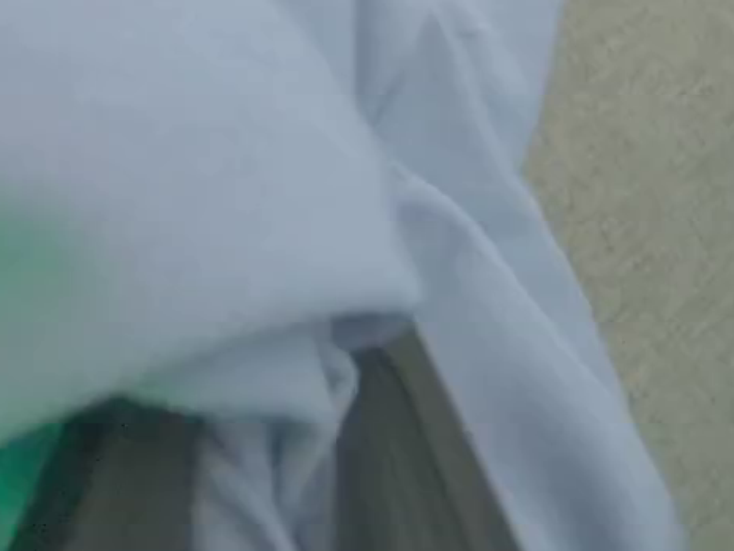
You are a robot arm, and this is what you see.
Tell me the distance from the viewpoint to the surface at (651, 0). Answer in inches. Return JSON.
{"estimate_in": 9.6}

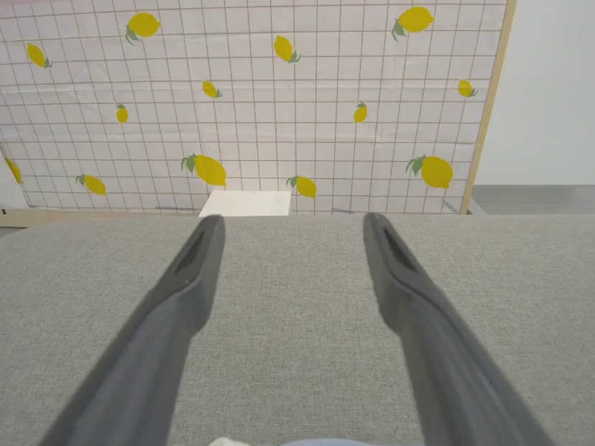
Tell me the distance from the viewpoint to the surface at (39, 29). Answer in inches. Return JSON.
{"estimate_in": 27.1}

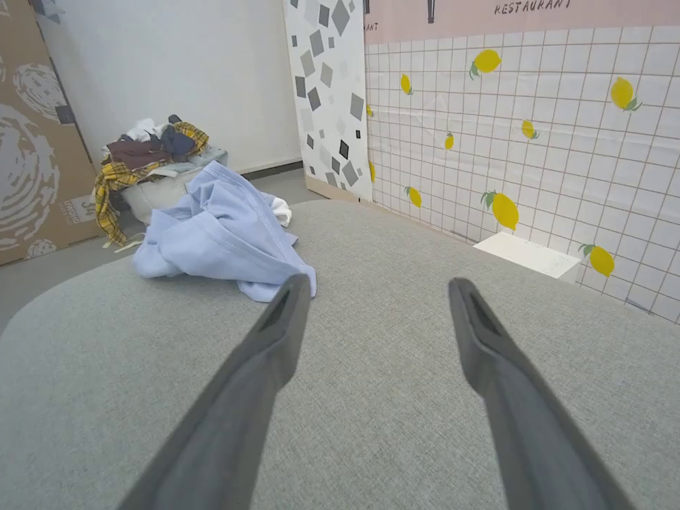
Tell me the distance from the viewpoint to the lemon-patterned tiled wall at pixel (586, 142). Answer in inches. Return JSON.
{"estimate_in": 24.9}

